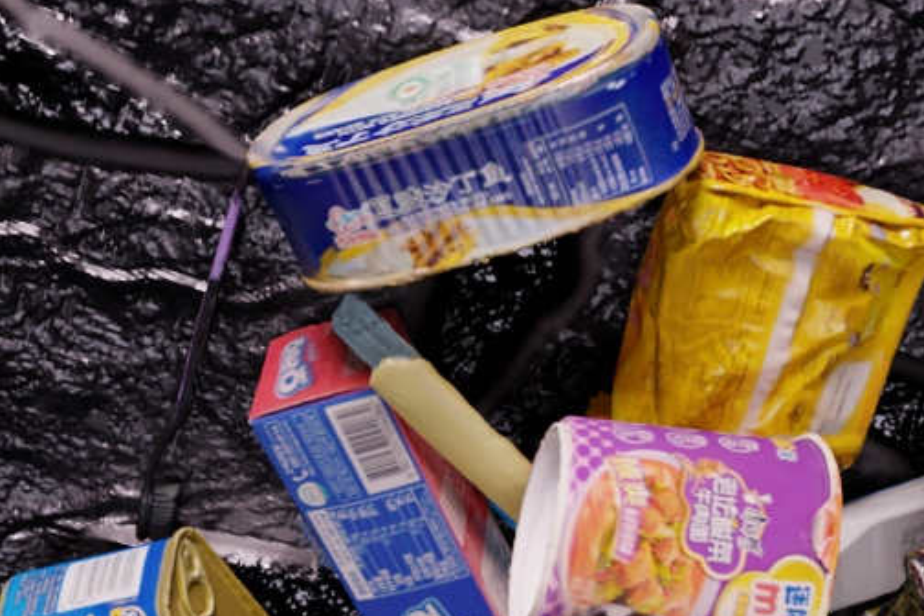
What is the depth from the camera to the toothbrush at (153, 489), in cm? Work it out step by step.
Edges: (243, 175), (165, 535)
Physical size parallel to the image plane ≈ 14.4 cm
Size in pixels = √((243 - 165)² + (535 - 175)²) = 368 px
Focal length ≈ 1680 px
Distance from the camera = focal length · physical size / size in pixels = 1680 · 14.4 / 368 = 65.7 cm
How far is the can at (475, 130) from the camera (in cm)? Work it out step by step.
Edges: (276, 219), (677, 78)
Physical size parallel to the image plane ≈ 14.3 cm
Size in pixels = √((677 - 276)² + (219 - 78)²) = 425 px
Distance from the camera = focal length · physical size / size in pixels = 1680 · 14.3 / 425 = 56.5 cm
